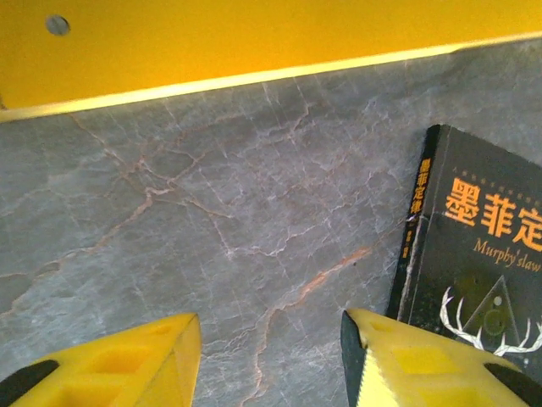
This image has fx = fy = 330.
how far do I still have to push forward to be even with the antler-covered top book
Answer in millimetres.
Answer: About 103 mm
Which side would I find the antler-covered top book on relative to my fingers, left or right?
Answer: Right
